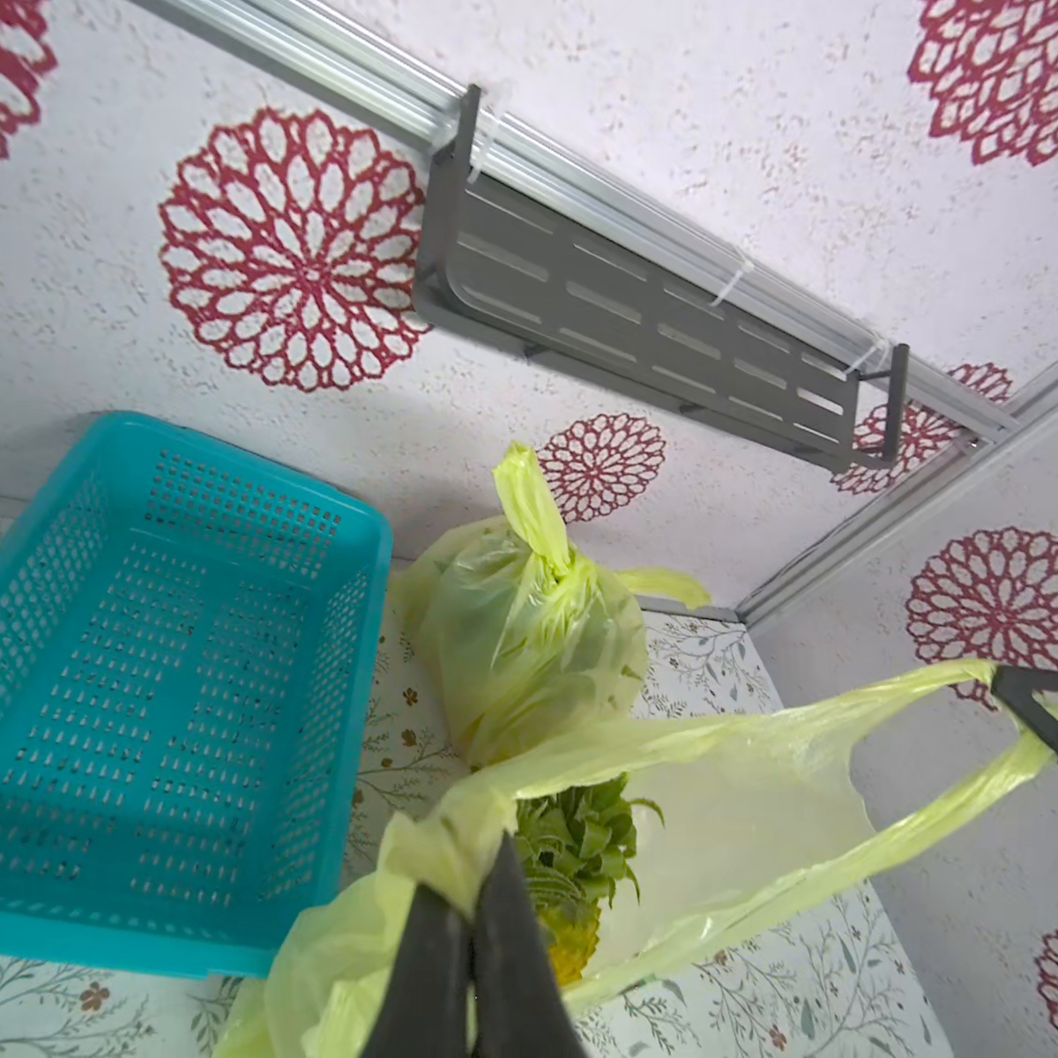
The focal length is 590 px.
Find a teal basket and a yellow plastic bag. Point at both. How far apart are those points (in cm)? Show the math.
Teal basket: at (86, 795), depth ≈ 41.3 cm
Yellow plastic bag: at (521, 622), depth ≈ 43.2 cm
Offset in the image plane ≈ 32.3 cm
Depth offset = 43.2 − 41.3 = 1.9 cm
Straight-line distance = √(offset in the image plane² + depth offset²) = √(32.3² + 1.9²) = 32.4 cm
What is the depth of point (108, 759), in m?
0.432
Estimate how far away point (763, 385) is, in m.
0.510
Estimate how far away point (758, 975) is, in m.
0.570
